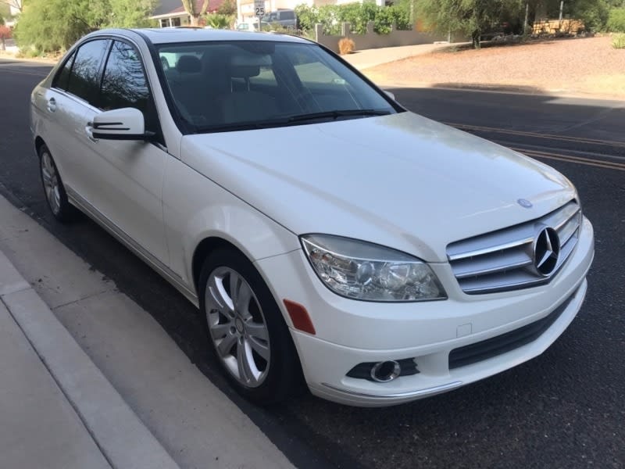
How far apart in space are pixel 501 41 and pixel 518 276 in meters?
28.2

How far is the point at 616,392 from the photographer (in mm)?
2867

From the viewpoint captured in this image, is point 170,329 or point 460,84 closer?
point 170,329

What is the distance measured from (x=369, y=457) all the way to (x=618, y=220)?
3.68 m

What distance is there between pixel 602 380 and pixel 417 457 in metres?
1.14

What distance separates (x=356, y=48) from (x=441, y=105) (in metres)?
21.1

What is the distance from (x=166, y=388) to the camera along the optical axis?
3.02 metres

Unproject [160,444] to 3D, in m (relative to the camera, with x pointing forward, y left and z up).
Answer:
(2.58, 0.68, -0.93)

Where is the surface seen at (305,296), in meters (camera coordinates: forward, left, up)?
(2.31, 0.03, -0.25)

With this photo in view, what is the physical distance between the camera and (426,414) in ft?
9.06

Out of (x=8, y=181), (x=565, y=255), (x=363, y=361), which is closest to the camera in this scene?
(x=363, y=361)

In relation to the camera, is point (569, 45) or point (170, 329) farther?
point (569, 45)

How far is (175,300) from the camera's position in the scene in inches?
156

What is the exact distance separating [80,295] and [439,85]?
15821 millimetres

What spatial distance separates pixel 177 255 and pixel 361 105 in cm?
165

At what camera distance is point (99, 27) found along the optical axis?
41.9 m

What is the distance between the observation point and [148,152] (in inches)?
131

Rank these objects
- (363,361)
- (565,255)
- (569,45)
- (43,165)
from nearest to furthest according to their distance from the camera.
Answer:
(363,361)
(565,255)
(43,165)
(569,45)

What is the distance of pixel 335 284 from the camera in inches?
90.4

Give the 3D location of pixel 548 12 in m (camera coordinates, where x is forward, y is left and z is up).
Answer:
(28.33, -11.54, 10.85)

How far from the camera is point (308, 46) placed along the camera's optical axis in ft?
14.3

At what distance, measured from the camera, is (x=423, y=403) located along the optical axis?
2838 millimetres

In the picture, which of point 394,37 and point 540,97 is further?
point 394,37
